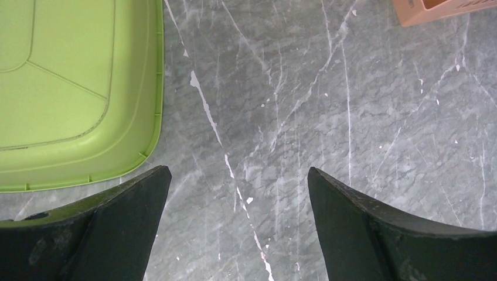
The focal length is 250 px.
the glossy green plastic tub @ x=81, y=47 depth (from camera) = 0.22 metres
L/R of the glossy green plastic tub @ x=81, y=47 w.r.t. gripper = left
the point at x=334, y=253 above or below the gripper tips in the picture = below
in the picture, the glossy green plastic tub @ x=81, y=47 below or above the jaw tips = above
